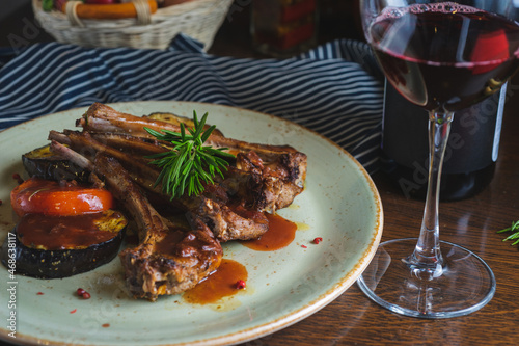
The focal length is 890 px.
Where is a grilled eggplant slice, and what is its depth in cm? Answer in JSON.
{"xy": [51, 165], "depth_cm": 52.0}
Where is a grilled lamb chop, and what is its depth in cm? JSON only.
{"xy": [217, 140], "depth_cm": 54.4}
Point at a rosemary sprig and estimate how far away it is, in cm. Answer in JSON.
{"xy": [188, 159], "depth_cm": 49.9}
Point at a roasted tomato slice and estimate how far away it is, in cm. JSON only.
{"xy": [58, 198], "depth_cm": 48.9}
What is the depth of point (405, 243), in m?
0.510
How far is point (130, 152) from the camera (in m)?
0.529
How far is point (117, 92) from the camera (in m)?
0.699
